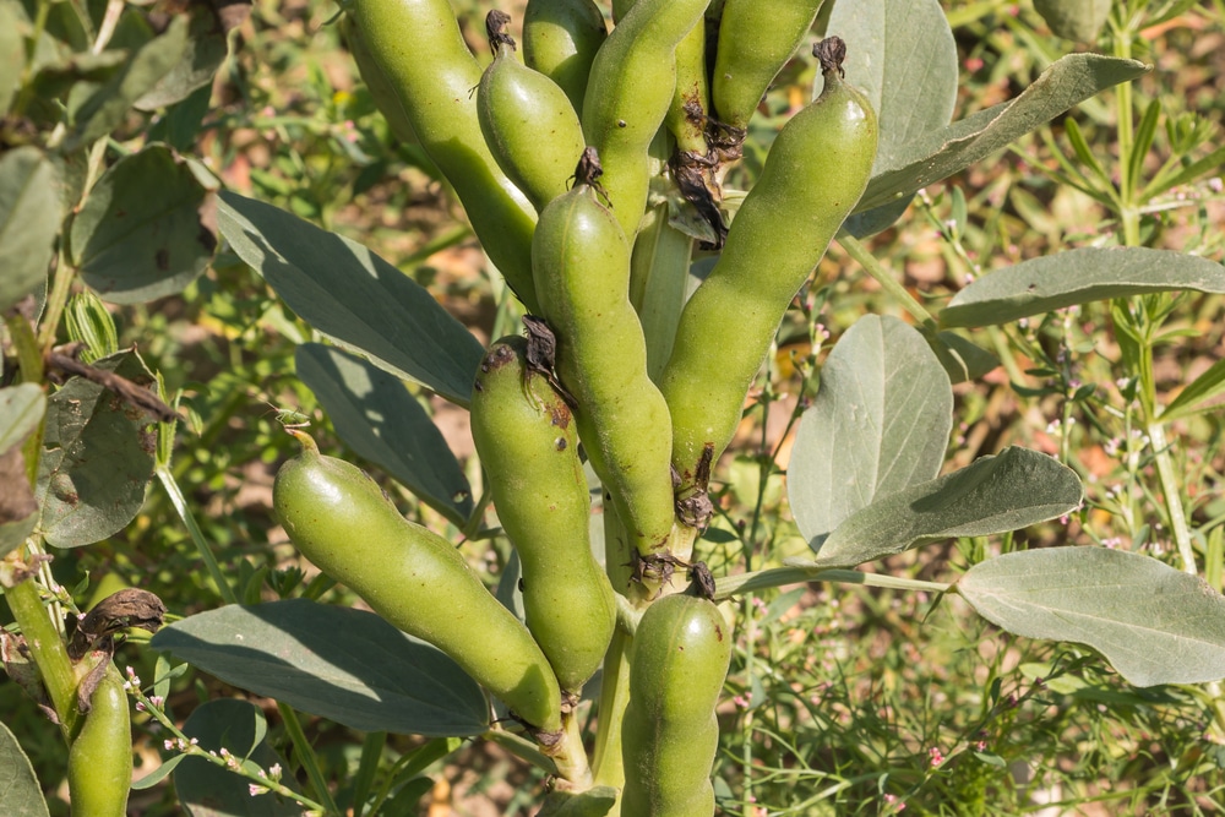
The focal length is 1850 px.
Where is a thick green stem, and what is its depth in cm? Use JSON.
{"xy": [659, 283], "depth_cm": 40.3}
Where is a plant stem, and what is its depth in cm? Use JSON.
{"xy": [812, 576], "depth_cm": 40.5}
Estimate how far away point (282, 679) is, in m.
0.410
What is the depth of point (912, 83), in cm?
44.8
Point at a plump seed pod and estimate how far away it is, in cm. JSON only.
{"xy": [767, 265], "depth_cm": 38.2}
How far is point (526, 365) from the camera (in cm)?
36.8
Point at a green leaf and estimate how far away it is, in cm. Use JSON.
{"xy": [332, 665], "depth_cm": 42.6}
